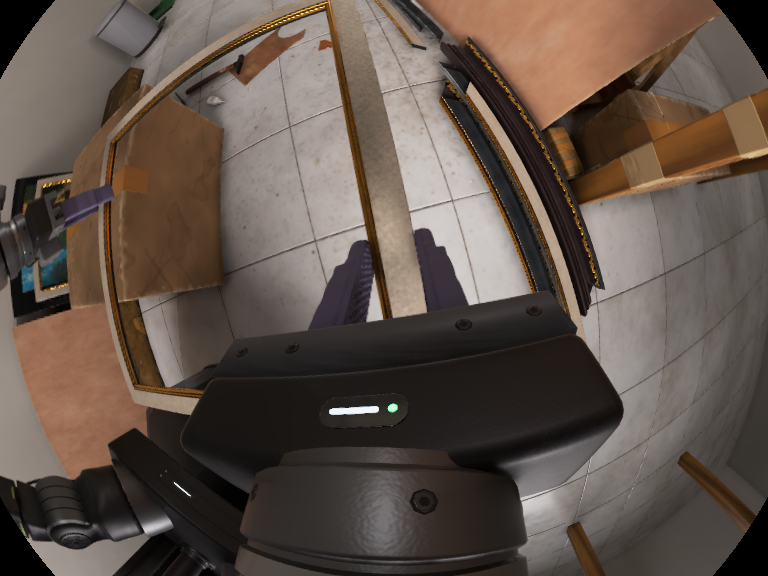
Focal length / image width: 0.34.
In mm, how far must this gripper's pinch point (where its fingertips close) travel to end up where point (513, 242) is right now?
401

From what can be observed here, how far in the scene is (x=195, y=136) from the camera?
0.442 metres

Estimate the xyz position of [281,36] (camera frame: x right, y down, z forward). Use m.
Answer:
(-0.312, -0.767, 0.497)

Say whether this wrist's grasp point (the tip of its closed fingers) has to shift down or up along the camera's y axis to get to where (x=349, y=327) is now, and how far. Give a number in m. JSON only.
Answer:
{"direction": "down", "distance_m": 0.039}

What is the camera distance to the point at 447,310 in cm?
7.5

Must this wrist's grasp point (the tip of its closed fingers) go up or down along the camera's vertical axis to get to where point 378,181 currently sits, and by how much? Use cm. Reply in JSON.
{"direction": "up", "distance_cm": 4.6}

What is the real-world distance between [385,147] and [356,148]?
0.021 meters

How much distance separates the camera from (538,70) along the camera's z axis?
0.331m

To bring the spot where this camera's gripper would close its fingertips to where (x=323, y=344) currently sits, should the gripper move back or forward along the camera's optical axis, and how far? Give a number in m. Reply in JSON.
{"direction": "back", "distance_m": 0.110}

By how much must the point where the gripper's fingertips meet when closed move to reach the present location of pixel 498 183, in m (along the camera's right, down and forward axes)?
(0.216, -0.177, 0.269)

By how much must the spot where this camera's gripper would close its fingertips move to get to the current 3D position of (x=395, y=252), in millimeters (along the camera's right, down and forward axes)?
(1, 3, -9)

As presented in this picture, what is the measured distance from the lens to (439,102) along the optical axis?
0.469m

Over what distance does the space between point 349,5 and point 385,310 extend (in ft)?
0.985

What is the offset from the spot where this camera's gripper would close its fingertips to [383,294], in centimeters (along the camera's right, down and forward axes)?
(-0.7, 3.1, -0.2)

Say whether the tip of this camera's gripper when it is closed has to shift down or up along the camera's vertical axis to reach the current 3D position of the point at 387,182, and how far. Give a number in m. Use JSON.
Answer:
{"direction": "up", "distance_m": 0.045}

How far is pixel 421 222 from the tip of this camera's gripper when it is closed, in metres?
0.355

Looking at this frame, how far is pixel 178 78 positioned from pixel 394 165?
12.64 inches

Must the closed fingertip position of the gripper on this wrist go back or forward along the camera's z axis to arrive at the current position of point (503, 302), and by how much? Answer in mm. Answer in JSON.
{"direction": "back", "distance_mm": 112}

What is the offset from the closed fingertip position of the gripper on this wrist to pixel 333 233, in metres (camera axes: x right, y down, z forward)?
(-0.113, -0.088, 0.357)

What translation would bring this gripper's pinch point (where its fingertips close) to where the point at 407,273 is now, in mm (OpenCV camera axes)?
(9, 17, -8)
